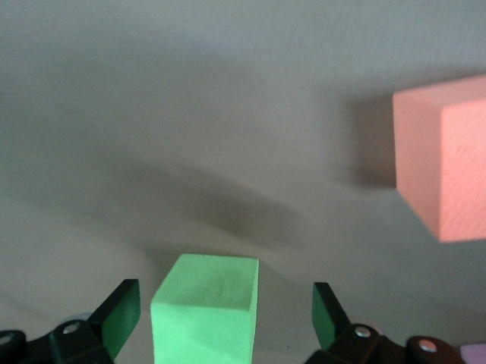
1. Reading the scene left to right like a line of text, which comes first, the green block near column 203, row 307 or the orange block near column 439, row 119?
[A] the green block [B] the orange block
[A]
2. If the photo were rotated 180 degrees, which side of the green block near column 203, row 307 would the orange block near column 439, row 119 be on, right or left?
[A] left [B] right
[A]
